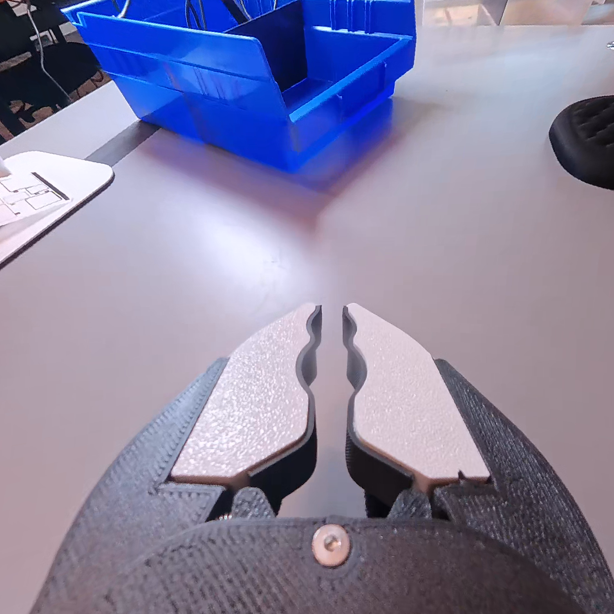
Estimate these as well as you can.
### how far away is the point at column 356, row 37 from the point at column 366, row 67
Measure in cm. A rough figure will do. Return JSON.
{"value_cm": 11}

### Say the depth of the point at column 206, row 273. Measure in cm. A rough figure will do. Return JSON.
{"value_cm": 25}

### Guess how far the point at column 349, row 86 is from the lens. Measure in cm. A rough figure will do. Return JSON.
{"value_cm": 30}

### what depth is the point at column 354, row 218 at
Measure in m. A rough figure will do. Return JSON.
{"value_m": 0.27}

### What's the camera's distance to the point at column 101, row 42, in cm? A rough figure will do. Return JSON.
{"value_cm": 36}

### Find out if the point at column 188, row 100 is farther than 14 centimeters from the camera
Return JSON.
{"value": true}

